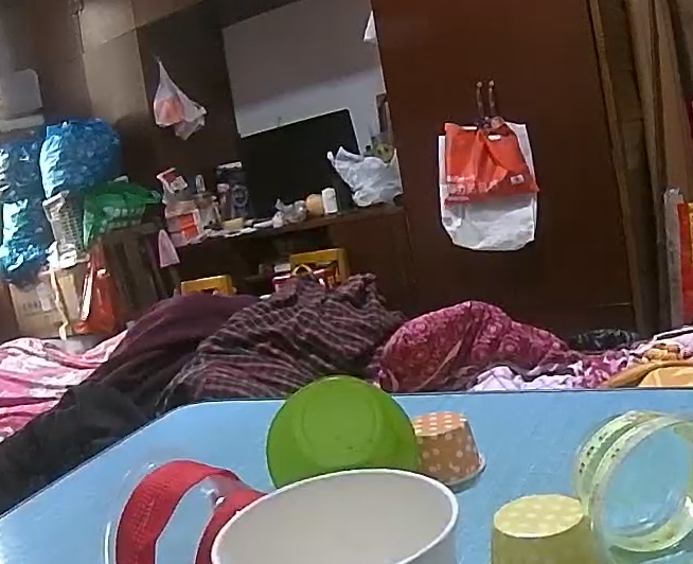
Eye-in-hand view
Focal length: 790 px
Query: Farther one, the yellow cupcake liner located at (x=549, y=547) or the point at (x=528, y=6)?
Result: The point at (x=528, y=6).
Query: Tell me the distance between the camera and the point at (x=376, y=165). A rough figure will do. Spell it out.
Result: Three hundred twenty centimetres.
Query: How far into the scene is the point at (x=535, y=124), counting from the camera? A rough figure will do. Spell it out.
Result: Two hundred sixty-nine centimetres.
